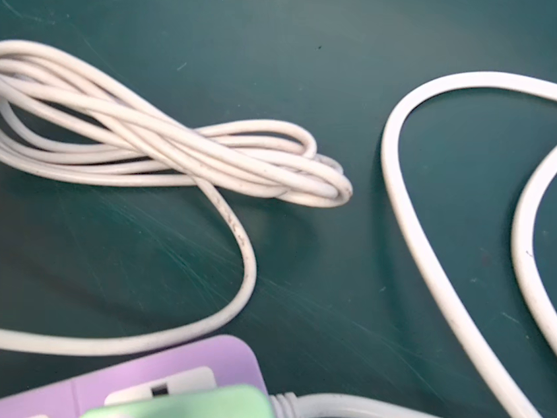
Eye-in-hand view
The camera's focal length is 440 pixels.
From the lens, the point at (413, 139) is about 22.6cm away.
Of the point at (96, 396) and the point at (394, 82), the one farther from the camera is the point at (394, 82).
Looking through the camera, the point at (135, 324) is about 15.4cm away.
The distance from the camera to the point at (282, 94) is 22.6cm.
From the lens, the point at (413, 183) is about 21.3cm away.
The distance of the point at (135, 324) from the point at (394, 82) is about 16.8cm.
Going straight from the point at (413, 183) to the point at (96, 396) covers 15.6cm.
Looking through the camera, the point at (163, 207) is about 18.1cm away.
